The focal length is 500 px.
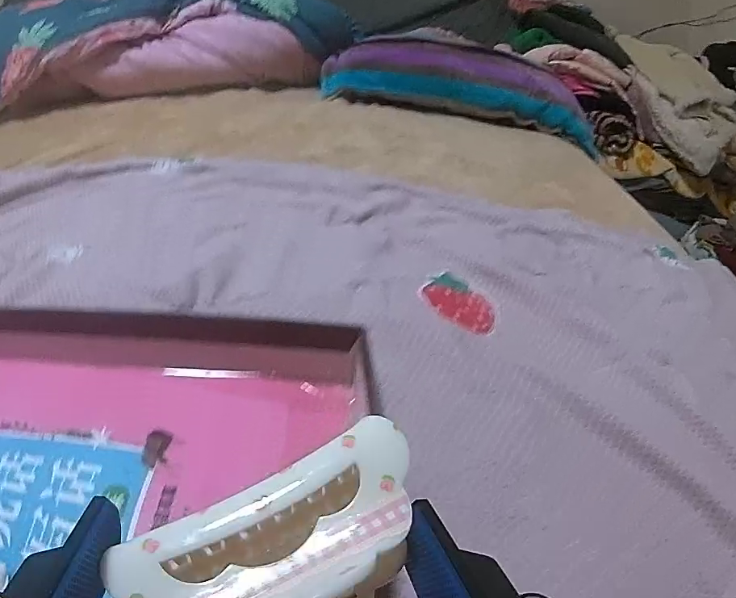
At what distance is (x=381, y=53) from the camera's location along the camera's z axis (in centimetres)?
100.9

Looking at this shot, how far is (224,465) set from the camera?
21.3 centimetres

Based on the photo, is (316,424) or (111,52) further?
(111,52)

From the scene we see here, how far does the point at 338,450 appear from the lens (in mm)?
108

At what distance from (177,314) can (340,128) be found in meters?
0.614

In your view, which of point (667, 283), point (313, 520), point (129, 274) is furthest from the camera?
point (667, 283)

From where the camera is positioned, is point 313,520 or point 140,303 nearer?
point 313,520

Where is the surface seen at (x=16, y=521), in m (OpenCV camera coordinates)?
(-0.151, 0.094, 0.159)

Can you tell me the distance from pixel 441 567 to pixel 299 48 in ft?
3.961

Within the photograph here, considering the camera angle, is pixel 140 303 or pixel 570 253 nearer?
pixel 140 303

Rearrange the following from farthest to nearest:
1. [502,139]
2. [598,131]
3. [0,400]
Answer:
1. [598,131]
2. [502,139]
3. [0,400]

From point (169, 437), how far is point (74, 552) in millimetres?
156

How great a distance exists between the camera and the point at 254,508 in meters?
0.094

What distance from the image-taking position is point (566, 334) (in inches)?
13.30

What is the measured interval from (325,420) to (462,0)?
1.876m

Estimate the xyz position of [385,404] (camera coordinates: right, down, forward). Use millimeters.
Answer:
(10, 55, 259)

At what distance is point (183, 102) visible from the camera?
3.207 feet

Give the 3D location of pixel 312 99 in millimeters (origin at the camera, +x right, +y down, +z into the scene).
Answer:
(-100, -435, 1013)

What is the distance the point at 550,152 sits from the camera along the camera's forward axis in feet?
2.913

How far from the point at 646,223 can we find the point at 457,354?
1.730ft

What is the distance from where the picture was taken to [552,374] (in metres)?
0.296

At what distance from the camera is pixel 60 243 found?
1.195 feet

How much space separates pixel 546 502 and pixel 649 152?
4.914ft
